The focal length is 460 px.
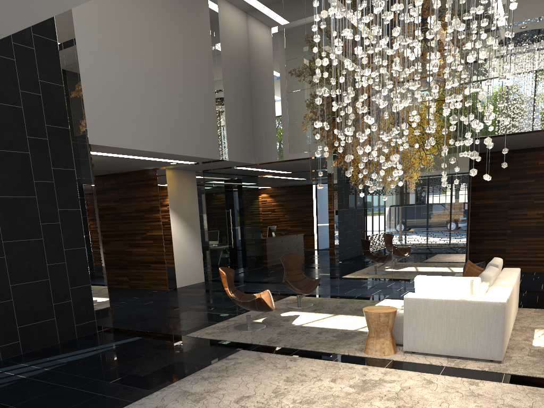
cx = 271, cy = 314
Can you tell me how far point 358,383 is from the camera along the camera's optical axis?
442 centimetres

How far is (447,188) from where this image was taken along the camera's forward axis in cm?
863

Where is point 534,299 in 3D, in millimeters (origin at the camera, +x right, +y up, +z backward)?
(4450, 240, -7775)

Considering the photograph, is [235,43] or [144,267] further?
[144,267]

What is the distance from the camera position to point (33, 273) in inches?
243

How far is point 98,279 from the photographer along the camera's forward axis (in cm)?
708

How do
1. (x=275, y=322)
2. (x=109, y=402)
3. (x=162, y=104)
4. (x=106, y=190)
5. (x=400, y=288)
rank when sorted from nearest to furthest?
(x=109, y=402)
(x=275, y=322)
(x=162, y=104)
(x=400, y=288)
(x=106, y=190)

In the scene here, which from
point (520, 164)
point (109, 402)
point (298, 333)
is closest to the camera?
point (109, 402)

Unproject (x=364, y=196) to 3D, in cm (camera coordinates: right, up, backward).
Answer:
(172, 218, -854)

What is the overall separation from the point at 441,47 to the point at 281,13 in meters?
3.85

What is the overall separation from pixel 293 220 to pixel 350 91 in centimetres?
1709

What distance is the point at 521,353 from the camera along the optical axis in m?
5.05

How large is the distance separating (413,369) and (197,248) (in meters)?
8.10

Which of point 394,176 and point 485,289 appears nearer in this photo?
point 394,176

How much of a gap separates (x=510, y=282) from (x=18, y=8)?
5432mm

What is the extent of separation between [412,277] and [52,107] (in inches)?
273

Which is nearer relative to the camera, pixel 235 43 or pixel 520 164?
pixel 235 43

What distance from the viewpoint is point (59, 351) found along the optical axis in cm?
611

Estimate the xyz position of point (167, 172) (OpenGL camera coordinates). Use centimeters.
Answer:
(-243, 329, -1068)

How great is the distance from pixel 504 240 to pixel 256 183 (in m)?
7.09

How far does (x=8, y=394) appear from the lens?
465 cm

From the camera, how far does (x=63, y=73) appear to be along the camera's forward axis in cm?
635

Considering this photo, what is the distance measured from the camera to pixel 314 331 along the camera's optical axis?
6.42 metres
